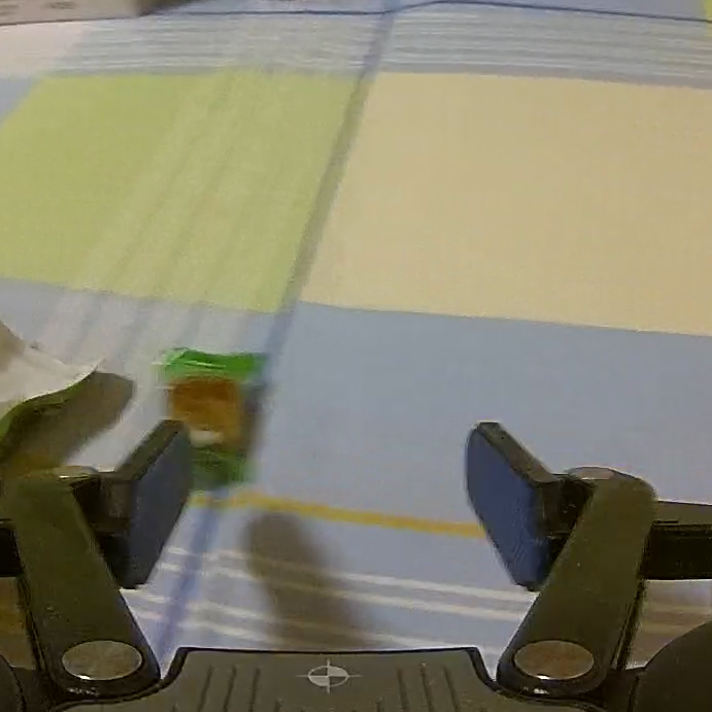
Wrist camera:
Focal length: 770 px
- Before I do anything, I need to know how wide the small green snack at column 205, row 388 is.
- 0.023 m
